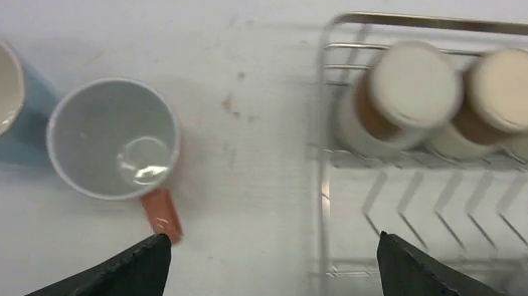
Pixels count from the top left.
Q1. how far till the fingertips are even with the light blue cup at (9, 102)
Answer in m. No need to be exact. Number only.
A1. 0.12

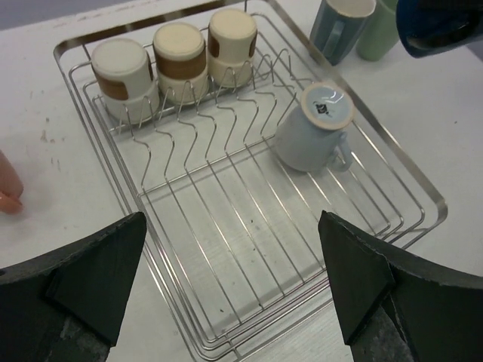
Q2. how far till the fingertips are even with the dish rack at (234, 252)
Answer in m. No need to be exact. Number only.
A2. 0.11

